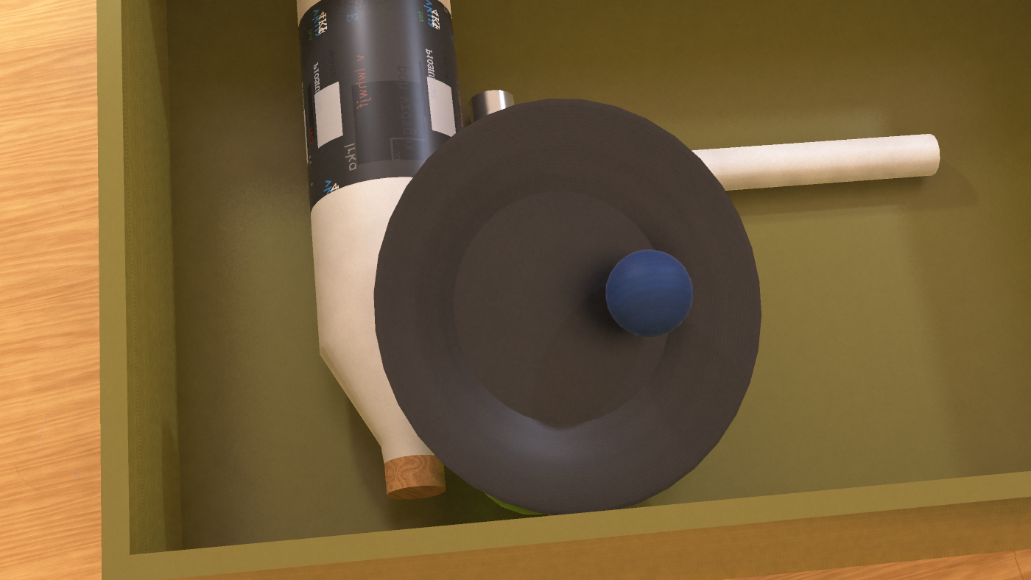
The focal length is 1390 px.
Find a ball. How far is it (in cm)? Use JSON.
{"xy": [649, 293], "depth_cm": 66.1}
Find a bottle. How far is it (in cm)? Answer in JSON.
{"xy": [359, 179], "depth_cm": 72.0}
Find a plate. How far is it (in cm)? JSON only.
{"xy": [539, 319], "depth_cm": 68.4}
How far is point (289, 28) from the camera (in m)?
0.844
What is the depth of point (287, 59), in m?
0.836
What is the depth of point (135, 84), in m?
0.681
